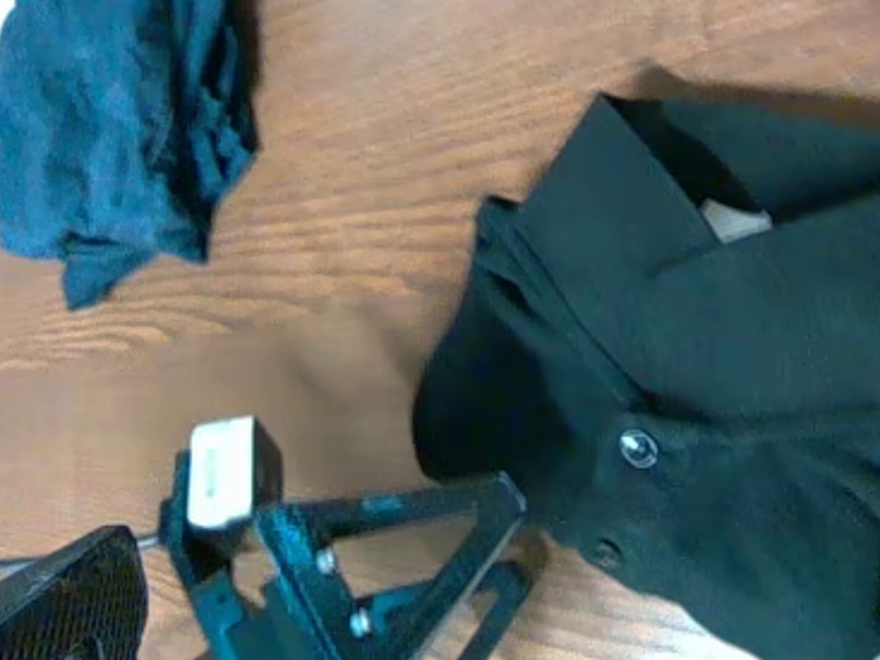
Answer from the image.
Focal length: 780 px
(1) For alignment with the black cloth at pixel <792, 361>, would you move the gripper left or right?
Solution: right
(2) find the forward offset of the black cloth at pixel <792, 361> from the fingertips along the tool axis
I need it in inches.
Solution: 5.1 in
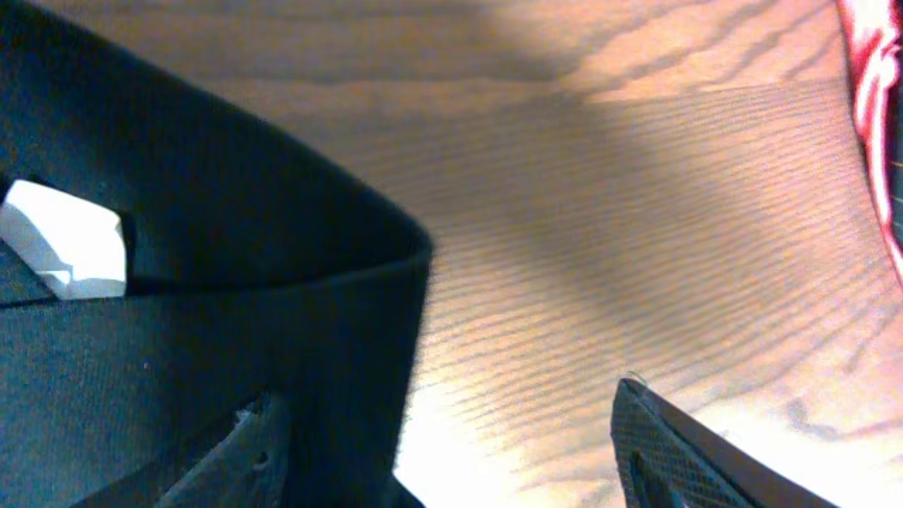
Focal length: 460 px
(3) For alignment with the black fabric at pixel <299, 246>, would you move the gripper left or right?
Solution: left
(4) find the forward offset of the black fabric at pixel <299, 246> from the fingertips along the tool axis
I need it in inches.
Solution: 2.3 in
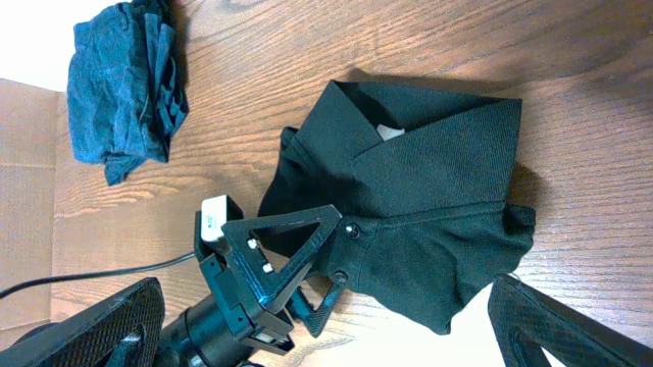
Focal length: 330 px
(5) For alignment with the fabric at pixel <432, 234>, would you move the gripper left or right?
Solution: right
(6) find the forward offset of the fabric at pixel <432, 234> from the fingertips along the tool axis
I need it in inches.
Solution: 5.1 in
